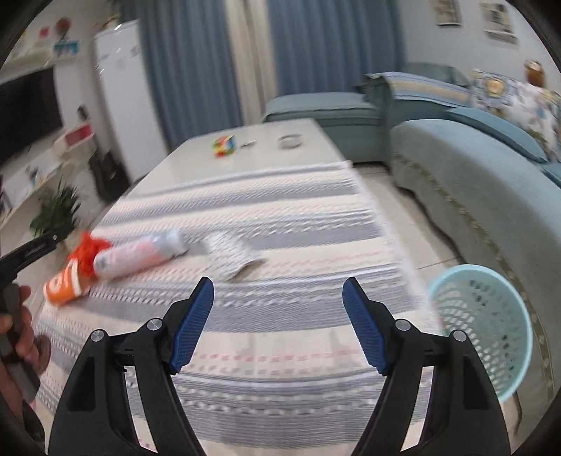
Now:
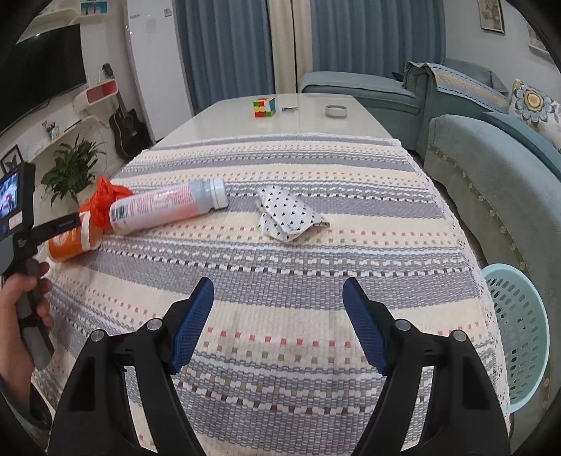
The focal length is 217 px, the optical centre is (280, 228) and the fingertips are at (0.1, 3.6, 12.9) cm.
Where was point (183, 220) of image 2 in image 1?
[152, 266]
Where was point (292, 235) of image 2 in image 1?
[231, 273]
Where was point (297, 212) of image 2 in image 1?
[236, 253]
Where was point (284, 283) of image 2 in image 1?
[225, 314]
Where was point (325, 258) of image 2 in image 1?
[259, 290]
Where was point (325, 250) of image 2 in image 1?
[259, 284]
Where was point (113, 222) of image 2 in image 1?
[97, 272]
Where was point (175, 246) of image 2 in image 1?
[147, 289]
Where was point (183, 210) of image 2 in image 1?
[150, 259]
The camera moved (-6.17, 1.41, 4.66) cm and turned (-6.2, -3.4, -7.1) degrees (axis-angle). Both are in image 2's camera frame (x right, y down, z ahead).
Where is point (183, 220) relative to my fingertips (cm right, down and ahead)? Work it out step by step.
In image 1: (152, 266)
Lens distortion: too large to triangulate
Depth ~ 27.1 cm
Right of the camera ~ -13.1 cm
Down from the camera ~ -1.0 cm
Offset = (right, down, depth) - fingertips = (-13.1, -1.0, 27.1) - (0.1, 3.6, 12.9) = (-13.2, -4.6, 14.2) cm
If I closed now, would that point be between the fingertips? no
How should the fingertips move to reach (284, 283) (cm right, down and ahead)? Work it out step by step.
In image 1: (225, 314)
Lens distortion: too large to triangulate
Depth ~ 19.5 cm
Right of the camera ~ 0.4 cm
Down from the camera ~ 5.1 cm
Offset = (right, down, depth) - fingertips = (0.4, 5.1, 19.5) - (0.1, 3.6, 12.9) = (0.3, 1.5, 6.6) cm
If I closed now, would that point be between the fingertips? no
